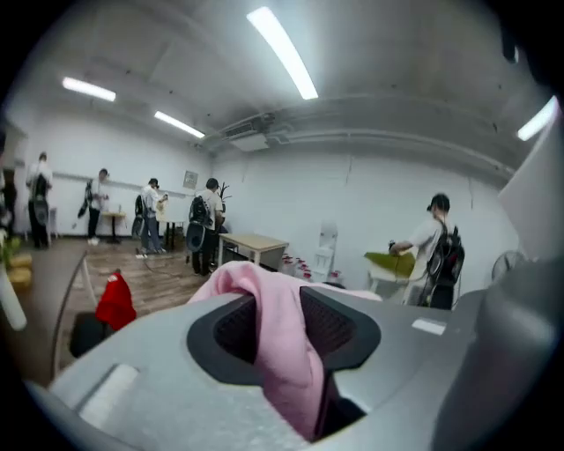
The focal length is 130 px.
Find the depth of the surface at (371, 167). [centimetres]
211.3cm.

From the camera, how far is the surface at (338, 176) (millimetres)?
Estimated at 2404mm.

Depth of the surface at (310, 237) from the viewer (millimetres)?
2614mm.

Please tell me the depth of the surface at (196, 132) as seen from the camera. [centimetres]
Roughly 243.1cm from the viewpoint.

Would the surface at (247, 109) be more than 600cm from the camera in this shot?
no

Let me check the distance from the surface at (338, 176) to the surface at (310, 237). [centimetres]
~132.9cm

